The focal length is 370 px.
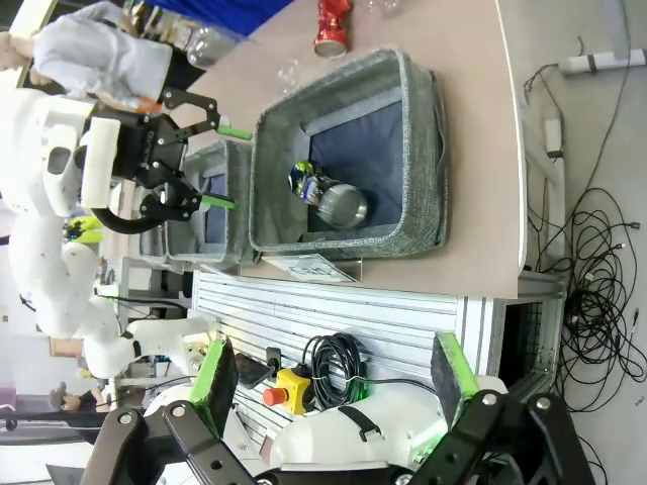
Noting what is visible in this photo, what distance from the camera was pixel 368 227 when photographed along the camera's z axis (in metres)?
0.473

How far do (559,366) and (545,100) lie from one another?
0.918 m

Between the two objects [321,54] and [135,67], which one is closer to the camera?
[321,54]

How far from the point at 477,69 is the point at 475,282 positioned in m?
0.248

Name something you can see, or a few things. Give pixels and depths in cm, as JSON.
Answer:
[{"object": "yellow box", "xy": [285, 386], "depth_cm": 71.8}]

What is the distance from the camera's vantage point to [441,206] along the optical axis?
1.286ft

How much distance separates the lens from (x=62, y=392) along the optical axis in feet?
7.373

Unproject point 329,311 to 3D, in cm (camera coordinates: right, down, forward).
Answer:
(1.1, 12.3, 73.2)

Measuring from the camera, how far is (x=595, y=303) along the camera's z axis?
908 millimetres

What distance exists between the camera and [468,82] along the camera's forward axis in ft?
1.246

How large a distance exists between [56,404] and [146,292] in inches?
49.23

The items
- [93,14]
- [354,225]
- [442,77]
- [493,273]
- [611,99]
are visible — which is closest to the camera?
[493,273]

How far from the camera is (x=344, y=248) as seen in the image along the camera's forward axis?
405 millimetres

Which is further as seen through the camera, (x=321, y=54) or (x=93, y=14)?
(x=93, y=14)

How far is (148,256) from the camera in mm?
1021

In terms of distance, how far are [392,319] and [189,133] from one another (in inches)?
17.20

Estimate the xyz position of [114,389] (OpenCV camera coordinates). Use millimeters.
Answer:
(-1420, 946, 2097)

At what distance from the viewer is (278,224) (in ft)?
1.878
